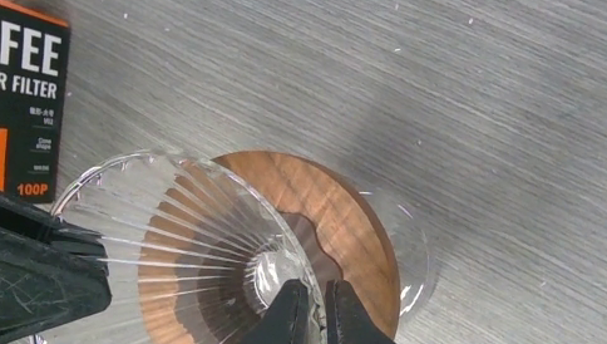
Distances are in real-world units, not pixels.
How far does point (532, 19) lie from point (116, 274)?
240 mm

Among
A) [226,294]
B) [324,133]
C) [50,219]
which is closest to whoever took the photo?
[50,219]

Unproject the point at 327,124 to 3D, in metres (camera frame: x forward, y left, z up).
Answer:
(0.331, -0.015, 0.028)

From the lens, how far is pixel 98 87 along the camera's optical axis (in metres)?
0.40

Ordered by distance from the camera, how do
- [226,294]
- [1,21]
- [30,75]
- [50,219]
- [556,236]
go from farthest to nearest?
[30,75] > [1,21] > [556,236] > [226,294] > [50,219]

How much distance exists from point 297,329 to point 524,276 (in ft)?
0.72

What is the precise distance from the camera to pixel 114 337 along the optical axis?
192 millimetres

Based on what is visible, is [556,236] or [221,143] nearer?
[556,236]

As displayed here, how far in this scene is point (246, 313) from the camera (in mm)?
197

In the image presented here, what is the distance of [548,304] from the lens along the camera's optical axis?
0.918 feet

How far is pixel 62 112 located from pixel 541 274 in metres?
0.35

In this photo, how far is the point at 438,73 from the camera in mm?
306

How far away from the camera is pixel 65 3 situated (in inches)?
16.26

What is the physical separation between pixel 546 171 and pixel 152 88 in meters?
0.26

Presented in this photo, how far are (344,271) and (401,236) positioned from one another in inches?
5.78

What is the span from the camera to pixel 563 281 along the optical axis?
27.7cm

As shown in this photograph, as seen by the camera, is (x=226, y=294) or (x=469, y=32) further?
(x=469, y=32)

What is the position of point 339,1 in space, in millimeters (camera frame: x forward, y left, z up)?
(330, -22, 99)

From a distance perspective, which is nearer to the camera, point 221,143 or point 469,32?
point 469,32

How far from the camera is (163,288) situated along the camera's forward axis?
0.20m

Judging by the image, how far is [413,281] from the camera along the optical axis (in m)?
0.31

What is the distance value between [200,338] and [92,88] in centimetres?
26.5

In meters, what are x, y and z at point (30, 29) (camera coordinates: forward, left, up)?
(0.378, 0.181, 0.094)
